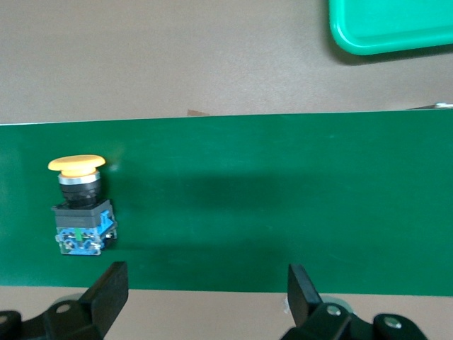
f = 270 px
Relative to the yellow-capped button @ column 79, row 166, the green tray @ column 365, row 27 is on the right in the image.
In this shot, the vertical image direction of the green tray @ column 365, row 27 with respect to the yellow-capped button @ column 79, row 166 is up.
